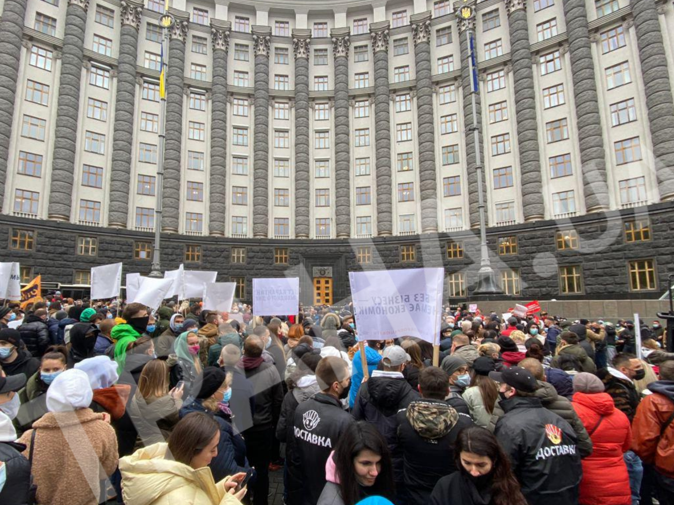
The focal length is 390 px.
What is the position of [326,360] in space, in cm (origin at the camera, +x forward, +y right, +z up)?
(366, -11, -104)

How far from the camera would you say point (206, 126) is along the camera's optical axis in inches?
1286

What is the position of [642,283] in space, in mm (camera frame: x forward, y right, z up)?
(24776, 18546, -1989)

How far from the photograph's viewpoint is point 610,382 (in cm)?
469

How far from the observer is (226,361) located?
4.74 meters

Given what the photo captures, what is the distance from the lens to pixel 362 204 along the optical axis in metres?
33.8

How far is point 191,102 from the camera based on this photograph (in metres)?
32.6

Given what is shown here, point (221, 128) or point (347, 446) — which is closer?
point (347, 446)

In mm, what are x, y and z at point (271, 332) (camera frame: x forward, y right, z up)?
(7691, -1318, -1625)

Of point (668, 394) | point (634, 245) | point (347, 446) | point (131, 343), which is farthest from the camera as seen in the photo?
point (634, 245)

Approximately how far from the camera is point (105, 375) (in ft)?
13.8

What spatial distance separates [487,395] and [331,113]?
34050 millimetres

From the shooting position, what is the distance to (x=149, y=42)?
32.0m

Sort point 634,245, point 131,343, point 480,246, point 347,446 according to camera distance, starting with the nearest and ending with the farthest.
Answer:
point 347,446 < point 131,343 < point 634,245 < point 480,246

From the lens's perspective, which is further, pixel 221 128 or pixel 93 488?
pixel 221 128

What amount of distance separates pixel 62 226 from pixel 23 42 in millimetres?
12988

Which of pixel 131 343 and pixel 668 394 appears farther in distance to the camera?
pixel 131 343

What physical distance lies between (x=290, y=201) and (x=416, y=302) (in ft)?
95.3

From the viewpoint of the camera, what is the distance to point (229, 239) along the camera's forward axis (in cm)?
3114

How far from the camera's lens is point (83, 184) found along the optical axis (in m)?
27.5

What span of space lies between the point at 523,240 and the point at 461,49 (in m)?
16.4

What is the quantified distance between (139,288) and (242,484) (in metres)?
9.41

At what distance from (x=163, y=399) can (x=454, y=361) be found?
3581mm
